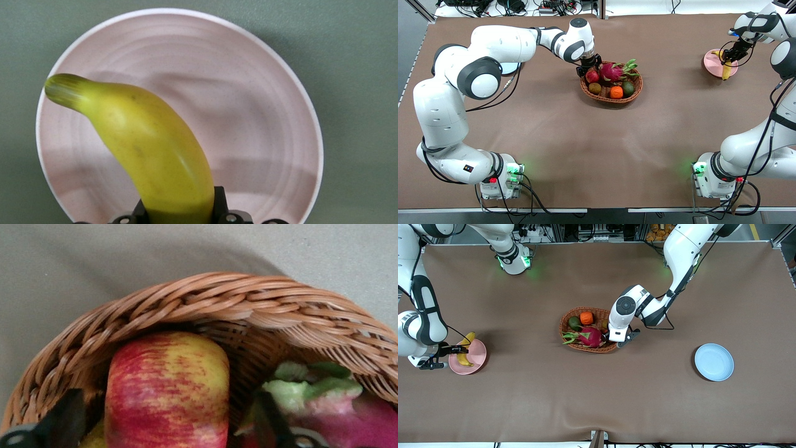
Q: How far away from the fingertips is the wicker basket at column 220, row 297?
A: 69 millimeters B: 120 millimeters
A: A
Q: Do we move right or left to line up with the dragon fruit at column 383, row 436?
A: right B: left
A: A
